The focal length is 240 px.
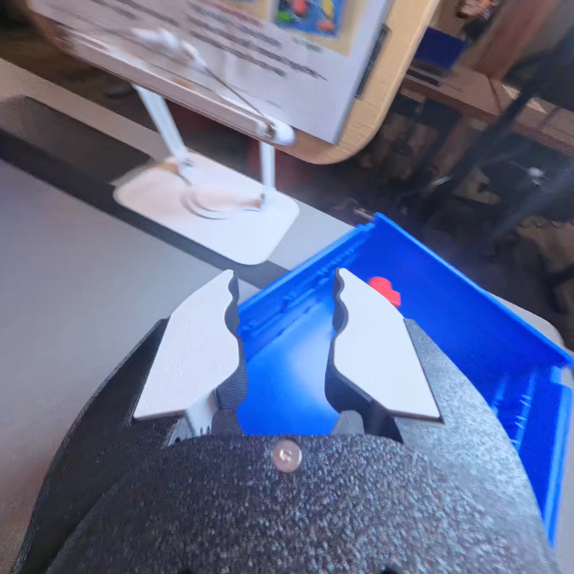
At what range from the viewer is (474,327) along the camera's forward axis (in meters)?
0.249

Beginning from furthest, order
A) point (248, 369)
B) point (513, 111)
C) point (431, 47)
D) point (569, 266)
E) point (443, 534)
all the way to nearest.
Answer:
point (569, 266) > point (431, 47) > point (513, 111) > point (248, 369) > point (443, 534)

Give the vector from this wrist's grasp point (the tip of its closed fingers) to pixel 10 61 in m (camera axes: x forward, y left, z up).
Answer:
(1.630, 2.036, 1.653)

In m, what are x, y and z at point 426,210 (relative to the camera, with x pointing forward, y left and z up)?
(1.551, -0.898, 0.492)

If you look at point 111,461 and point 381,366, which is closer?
point 111,461

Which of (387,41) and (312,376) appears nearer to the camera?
(387,41)

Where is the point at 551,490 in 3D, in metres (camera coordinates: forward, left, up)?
(0.146, -0.160, -0.123)

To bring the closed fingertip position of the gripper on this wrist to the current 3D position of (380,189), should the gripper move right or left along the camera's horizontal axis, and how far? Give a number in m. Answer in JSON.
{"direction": "right", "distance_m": 0.697}

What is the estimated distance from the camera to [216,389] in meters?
0.066

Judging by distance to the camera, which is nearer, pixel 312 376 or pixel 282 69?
pixel 282 69

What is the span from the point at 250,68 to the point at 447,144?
1.929 meters

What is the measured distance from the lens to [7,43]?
189.9cm

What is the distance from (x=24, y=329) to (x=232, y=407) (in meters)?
0.270

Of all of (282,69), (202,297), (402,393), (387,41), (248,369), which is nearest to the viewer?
(402,393)

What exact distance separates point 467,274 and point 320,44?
5.972 ft

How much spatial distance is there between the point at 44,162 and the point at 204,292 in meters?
0.421

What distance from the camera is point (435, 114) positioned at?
111.0cm

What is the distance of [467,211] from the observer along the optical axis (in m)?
1.979

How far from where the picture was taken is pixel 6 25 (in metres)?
2.024

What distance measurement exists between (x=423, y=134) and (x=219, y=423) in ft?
9.115

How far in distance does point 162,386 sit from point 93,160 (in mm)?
443

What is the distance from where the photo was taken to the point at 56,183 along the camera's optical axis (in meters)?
0.323

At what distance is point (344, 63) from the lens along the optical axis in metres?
0.173

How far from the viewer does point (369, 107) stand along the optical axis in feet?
0.607

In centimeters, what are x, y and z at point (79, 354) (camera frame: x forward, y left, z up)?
(22.2, 19.1, -6.2)

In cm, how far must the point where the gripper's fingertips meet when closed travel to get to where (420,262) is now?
18.3

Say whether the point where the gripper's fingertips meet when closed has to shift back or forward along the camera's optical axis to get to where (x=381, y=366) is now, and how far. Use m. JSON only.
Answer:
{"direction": "back", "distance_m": 0.072}
